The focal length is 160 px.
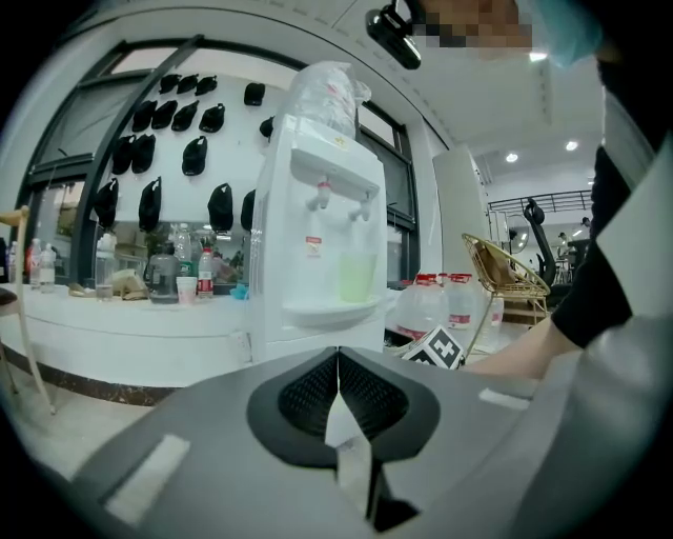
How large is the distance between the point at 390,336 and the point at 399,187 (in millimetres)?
1452

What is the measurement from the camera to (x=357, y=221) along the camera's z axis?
14.56 inches

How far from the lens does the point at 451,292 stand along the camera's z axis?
946mm

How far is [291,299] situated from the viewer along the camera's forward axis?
27.5 cm

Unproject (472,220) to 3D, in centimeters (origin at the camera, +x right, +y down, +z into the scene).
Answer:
(122.6, -44.6, 112.4)

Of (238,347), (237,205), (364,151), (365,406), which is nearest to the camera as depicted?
(365,406)

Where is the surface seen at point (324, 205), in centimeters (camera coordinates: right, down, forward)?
(-2.0, -11.5, 27.1)

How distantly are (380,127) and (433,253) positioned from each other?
158.3 cm

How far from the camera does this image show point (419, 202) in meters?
1.573

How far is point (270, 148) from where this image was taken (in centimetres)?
28.4

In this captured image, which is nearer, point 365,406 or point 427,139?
point 365,406

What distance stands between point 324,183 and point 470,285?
1.158 metres

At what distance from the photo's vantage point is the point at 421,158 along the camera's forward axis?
1521 millimetres

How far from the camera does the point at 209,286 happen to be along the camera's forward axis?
1.881 ft

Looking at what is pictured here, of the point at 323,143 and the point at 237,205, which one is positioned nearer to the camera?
the point at 323,143

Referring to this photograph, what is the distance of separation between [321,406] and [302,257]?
24.1 centimetres

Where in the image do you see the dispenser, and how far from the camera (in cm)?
[321,242], 31.4 cm

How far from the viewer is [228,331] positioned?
1.474 feet
